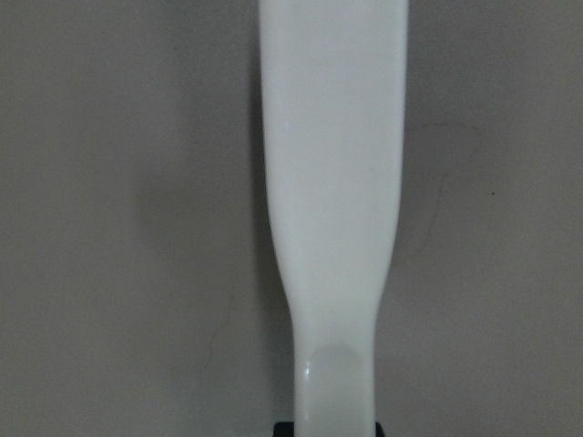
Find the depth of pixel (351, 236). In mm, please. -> 127mm
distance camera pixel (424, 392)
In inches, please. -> 8.7in
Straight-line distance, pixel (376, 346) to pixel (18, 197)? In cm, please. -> 19.2cm
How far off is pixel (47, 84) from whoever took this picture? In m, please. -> 0.194m
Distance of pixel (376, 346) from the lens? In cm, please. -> 21.7cm
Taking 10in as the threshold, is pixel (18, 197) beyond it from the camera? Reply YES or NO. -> NO
